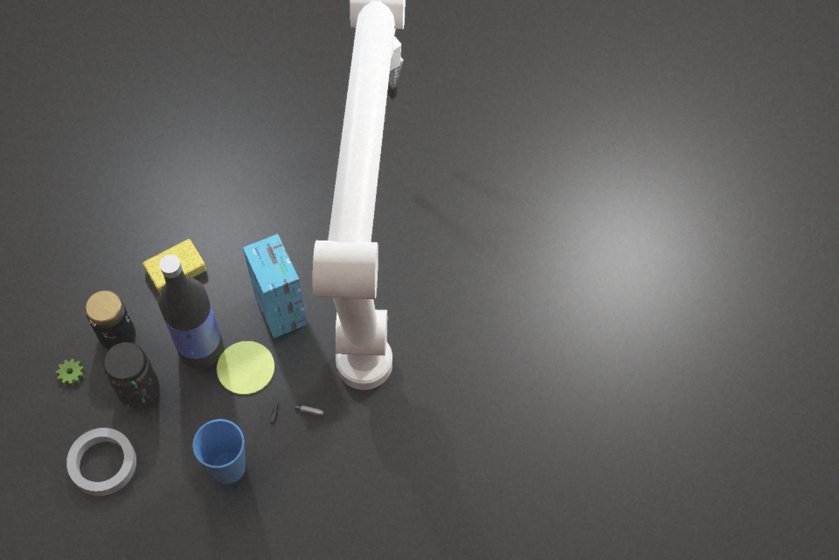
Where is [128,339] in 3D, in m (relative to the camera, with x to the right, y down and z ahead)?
(-0.485, 0.100, 2.082)

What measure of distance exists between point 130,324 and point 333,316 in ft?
1.107

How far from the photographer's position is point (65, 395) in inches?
81.07

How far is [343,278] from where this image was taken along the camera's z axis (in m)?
1.546

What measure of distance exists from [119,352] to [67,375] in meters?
0.149

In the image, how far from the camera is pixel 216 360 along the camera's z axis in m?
2.084

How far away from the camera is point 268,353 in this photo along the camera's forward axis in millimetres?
2091

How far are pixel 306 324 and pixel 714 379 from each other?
2.264 ft

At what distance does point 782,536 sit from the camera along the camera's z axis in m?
1.956

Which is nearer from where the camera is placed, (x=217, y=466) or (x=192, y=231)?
(x=217, y=466)

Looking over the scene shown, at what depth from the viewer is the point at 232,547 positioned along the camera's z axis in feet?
6.380

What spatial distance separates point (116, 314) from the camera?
78.82 inches

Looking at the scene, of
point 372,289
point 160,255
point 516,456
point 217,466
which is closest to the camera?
point 372,289

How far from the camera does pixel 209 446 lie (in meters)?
1.965

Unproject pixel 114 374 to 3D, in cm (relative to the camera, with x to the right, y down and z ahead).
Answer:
(-47.6, 14.7, 195.0)

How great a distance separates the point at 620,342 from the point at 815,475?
0.378 m

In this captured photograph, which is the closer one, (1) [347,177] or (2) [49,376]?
(1) [347,177]

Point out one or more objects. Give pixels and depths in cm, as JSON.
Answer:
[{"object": "coaster", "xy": [246, 367], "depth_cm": 207.9}, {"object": "bottle", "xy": [189, 316], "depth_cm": 191.4}]
